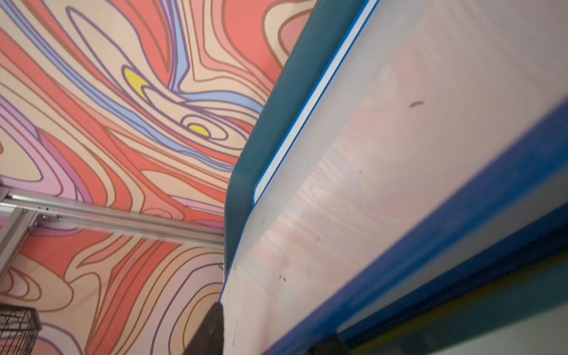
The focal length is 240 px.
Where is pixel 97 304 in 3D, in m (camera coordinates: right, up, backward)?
(-0.319, -0.202, -0.381)

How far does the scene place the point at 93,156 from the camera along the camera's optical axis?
372mm

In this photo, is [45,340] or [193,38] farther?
[45,340]

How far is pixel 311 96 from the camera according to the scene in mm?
269

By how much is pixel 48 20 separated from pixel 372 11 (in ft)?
1.12

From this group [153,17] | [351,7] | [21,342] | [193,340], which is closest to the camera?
[193,340]

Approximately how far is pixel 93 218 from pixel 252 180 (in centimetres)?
33.9

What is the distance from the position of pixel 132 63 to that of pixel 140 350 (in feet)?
1.37

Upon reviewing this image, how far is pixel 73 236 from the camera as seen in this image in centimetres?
41.5

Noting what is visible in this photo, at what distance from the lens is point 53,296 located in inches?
14.02

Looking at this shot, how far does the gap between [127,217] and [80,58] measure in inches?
11.60

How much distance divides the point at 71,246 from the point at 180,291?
0.691 ft

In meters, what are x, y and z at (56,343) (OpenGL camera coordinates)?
(-0.344, -0.234, -0.330)

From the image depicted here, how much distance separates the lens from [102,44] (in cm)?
26.7

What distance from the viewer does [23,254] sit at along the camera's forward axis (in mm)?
367

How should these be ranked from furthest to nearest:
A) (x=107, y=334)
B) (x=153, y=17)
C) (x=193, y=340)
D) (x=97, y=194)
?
(x=97, y=194), (x=107, y=334), (x=153, y=17), (x=193, y=340)

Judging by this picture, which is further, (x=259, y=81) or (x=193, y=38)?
(x=259, y=81)

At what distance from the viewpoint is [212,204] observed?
493 mm

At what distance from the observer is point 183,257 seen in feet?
1.62

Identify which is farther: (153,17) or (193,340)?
(153,17)

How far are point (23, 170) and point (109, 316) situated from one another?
0.28 m

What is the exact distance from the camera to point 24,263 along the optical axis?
36.0 centimetres

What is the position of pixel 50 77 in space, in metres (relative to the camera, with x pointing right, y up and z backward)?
(-0.302, 0.120, -0.283)
